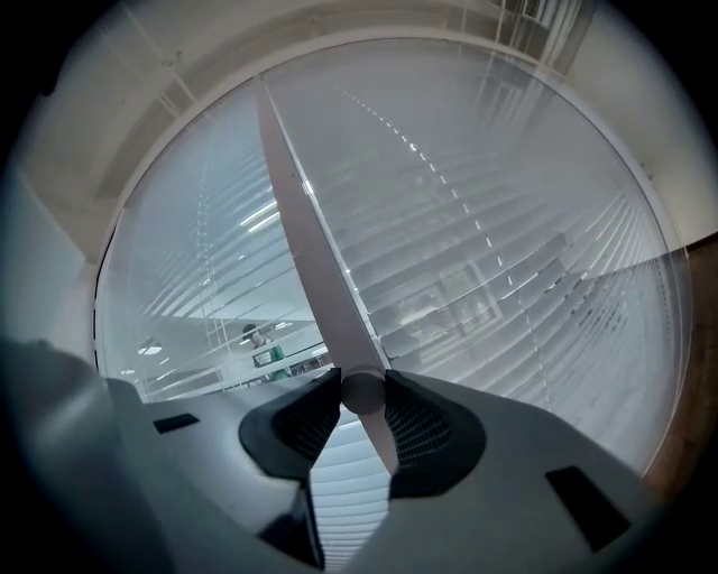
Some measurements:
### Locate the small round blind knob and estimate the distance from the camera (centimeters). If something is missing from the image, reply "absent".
(x=361, y=394), 10.1 centimetres

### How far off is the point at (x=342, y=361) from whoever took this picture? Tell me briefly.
The point at (x=342, y=361) has a depth from the camera of 10.9 centimetres.

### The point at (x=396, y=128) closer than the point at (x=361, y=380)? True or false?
False

